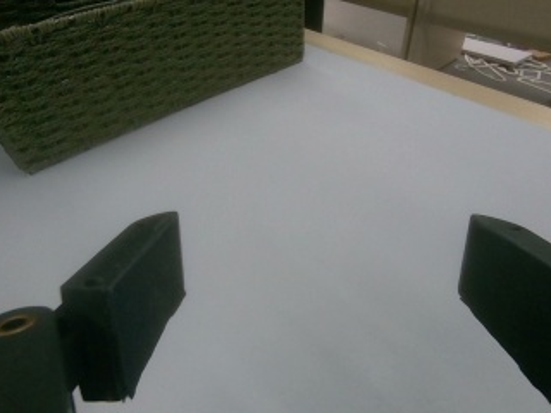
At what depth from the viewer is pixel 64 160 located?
1.216 feet

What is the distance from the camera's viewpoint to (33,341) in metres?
0.06

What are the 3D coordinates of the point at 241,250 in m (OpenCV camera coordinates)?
(-0.025, 0.033, 0.278)

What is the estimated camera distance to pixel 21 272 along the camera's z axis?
272 mm

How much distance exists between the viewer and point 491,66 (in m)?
2.03

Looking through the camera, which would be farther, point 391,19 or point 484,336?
point 391,19

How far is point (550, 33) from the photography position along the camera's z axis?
1.34 meters

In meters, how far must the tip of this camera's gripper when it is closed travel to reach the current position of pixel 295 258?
0.16

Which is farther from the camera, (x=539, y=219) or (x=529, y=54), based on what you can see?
(x=529, y=54)

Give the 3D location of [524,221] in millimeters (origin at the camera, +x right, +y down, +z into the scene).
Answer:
(198, 12, 289)

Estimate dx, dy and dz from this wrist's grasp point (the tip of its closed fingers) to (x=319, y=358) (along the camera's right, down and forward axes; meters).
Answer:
(0.013, 0.080, 0.104)

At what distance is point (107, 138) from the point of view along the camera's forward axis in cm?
38.8

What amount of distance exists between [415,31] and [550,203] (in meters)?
1.66

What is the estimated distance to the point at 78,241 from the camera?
0.956 ft

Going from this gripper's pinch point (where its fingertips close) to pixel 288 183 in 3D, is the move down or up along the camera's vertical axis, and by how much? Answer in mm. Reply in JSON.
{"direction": "up", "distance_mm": 29}

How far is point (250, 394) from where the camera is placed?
20.3 cm

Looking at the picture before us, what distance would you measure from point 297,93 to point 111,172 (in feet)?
0.77

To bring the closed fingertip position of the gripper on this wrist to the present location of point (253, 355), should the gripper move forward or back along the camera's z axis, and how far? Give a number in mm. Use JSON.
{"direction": "forward", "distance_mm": 107}

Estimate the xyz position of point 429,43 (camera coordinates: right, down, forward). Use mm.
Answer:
(762, -805, 1820)

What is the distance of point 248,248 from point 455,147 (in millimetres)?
235

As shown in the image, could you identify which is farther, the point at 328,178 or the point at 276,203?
the point at 328,178

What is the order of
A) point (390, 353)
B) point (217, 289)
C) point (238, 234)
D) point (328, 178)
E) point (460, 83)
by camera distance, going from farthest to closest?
point (460, 83)
point (328, 178)
point (238, 234)
point (217, 289)
point (390, 353)

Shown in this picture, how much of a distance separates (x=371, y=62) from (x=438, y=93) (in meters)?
0.14

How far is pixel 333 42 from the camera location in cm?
61.4

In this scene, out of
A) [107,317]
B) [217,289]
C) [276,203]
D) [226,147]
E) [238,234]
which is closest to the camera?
[107,317]

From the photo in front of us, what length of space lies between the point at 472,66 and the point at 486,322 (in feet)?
7.73

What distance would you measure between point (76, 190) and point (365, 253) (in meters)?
0.26
